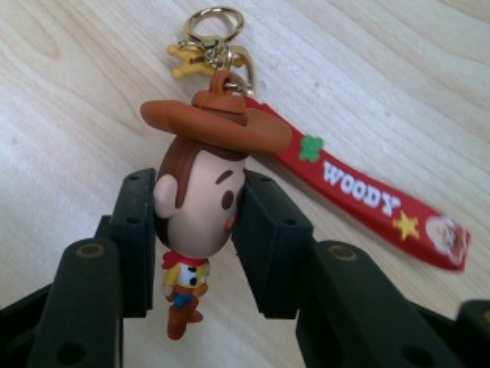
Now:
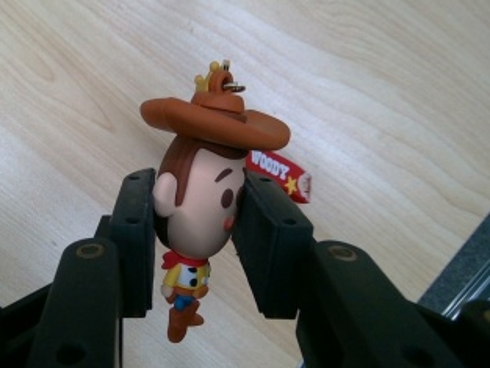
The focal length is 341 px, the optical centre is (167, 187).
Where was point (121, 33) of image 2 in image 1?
out of view
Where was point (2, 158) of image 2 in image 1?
out of view
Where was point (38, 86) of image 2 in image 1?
[36, 67]
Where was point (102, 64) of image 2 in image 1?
[131, 35]
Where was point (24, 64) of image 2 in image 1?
[15, 33]
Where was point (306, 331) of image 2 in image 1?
on the gripper
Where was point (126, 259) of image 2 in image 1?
on the gripper
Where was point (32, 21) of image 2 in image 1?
out of view
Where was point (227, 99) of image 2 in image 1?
on the gripper
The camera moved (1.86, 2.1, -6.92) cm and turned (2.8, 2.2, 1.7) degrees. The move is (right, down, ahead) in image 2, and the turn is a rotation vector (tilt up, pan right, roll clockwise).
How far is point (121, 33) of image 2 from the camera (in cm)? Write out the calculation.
Same point in image 1: out of view, so can't triangulate
Estimated depth ≈ 21.3 cm
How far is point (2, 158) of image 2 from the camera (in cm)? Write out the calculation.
Same point in image 1: out of view, so can't triangulate
Estimated depth ≈ 21.3 cm
